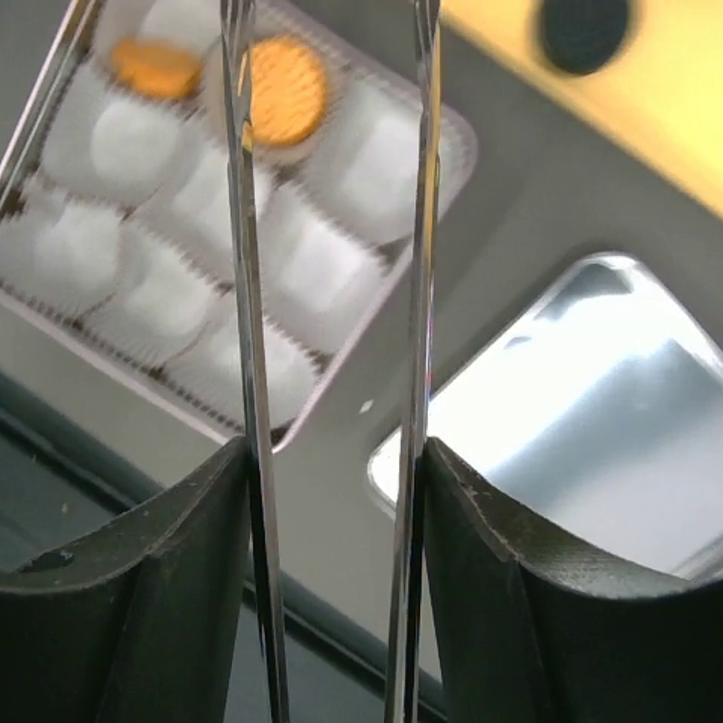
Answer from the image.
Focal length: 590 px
The yellow tray at (717, 94) doesn't move. Which way, right or left, does the orange cookie at (158, 68) need to travel in the image to reach it? Answer: right
Would a 0.02 metres gap between the fingers be too small for the orange cookie at (158, 68)? (yes/no) Answer: yes
